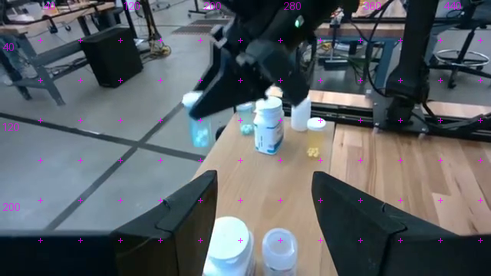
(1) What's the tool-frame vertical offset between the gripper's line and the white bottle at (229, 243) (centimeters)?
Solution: down: 9.2
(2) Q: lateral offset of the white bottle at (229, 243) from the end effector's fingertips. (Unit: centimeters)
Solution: left: 2.4
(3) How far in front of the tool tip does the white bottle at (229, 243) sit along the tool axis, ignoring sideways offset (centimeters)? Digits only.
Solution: 6.4
